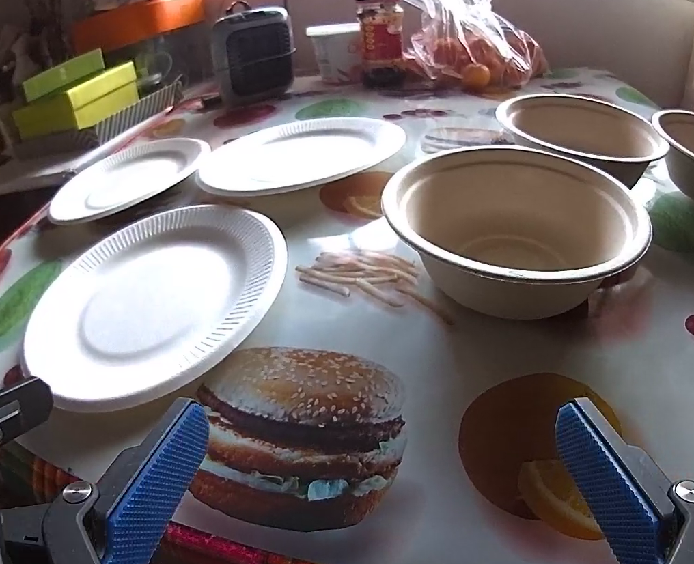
Query: how about pixel (439, 369), is it farther than 100 mm from the camera
Return a boolean.
Result: true
Query: Work out how far pixel (110, 446) is from the table near (619, 363). Answer in mm.
Result: 228 mm or so.
Query: I'd like to know which is nearer the camera: pixel (235, 180) or pixel (110, 446).
Result: Pixel (110, 446) is nearer the lens.
Query: What's the z-distance of pixel (566, 72) from the camera, in mm?
Result: Approximately 587 mm.
Query: Quick one: pixel (484, 276) or pixel (386, 331), which is farther out from the camera?
Result: Pixel (386, 331) is deeper.
